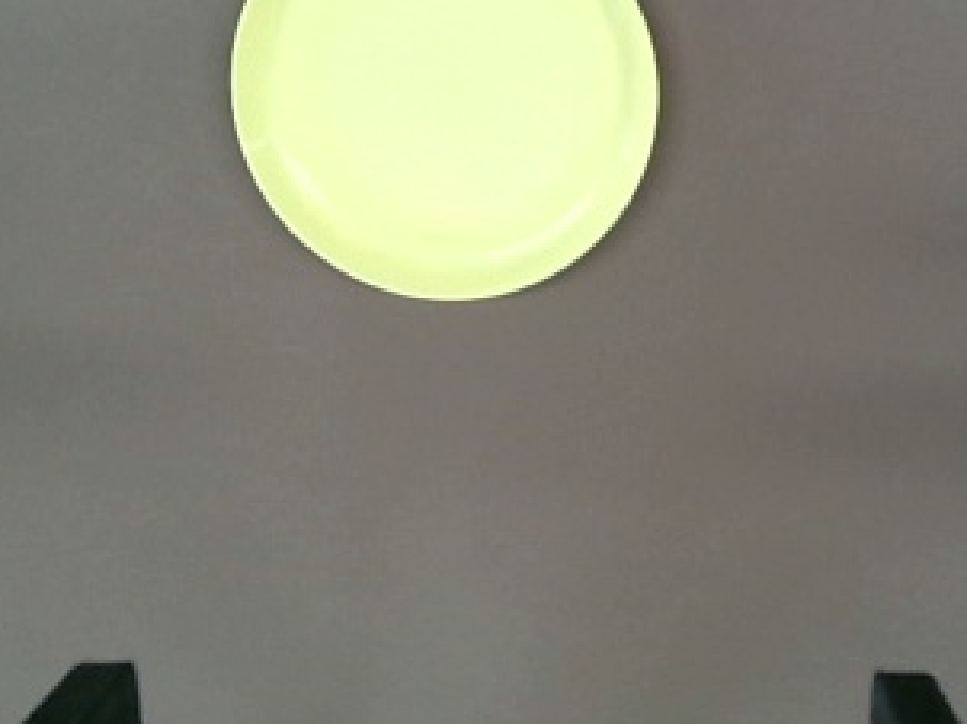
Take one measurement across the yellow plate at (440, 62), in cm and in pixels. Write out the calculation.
Actual span ≈ 18.6 cm
Edges: (232, 88), (658, 88)
Apparent span = 658 − 232 = 426 px
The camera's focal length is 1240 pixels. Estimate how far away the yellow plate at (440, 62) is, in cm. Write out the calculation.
Depth = focal length × actual span / apparent span = 1240 × 18.6 / 426 = 54.1 cm
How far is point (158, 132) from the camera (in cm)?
56.1
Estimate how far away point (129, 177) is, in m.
0.567
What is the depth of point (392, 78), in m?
0.549
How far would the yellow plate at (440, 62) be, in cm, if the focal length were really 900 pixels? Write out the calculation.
Depth = focal length × actual span / apparent span = 900 × 18.6 / 426 = 39.3 cm
